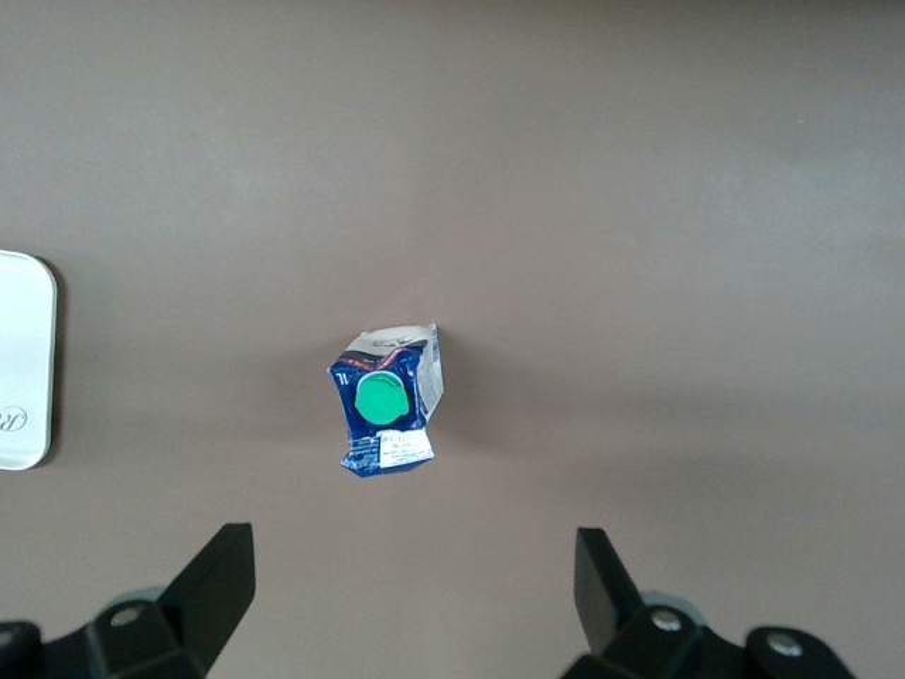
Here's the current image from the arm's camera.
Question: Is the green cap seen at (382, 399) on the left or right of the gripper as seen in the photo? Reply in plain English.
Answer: To line up with the green cap seen at (382, 399), the gripper must shift left.

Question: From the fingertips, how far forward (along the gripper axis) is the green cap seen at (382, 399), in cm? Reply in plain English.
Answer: In the gripper's forward direction, the gap from the tips to the green cap seen at (382, 399) measures 18.4 cm.

